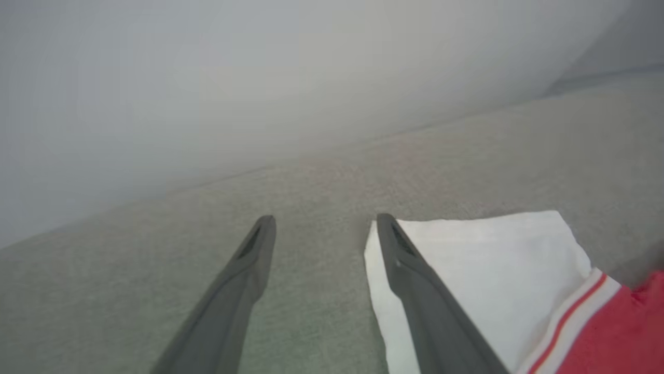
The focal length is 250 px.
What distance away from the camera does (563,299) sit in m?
0.169

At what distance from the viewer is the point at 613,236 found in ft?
0.645

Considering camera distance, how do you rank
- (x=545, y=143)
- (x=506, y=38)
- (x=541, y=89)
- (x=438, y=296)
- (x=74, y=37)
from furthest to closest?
(x=541, y=89) > (x=506, y=38) > (x=545, y=143) > (x=74, y=37) > (x=438, y=296)

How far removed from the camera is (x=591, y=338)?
155mm

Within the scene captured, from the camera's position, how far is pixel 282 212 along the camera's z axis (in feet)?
0.639

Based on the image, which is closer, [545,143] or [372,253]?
[372,253]

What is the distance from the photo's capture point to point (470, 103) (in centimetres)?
49.3

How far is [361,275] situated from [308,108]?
0.273 meters

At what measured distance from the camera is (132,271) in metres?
0.166

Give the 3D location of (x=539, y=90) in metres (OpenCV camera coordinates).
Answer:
(0.454, -0.237, 0.542)

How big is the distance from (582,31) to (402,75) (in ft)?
1.126

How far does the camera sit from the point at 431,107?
46.4 cm

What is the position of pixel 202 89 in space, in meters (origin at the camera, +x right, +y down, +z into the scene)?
(-0.152, -0.125, 0.286)

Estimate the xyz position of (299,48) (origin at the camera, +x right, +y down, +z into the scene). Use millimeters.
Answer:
(-39, -168, 281)

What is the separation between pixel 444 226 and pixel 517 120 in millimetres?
172

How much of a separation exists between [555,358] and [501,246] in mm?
74

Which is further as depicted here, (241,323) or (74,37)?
(74,37)

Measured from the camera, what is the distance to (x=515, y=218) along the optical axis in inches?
7.81

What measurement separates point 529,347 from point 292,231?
17.1 cm

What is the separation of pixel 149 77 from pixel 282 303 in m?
0.267

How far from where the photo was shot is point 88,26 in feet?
0.653

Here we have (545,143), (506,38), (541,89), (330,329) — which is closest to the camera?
(330,329)

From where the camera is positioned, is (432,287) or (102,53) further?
(102,53)
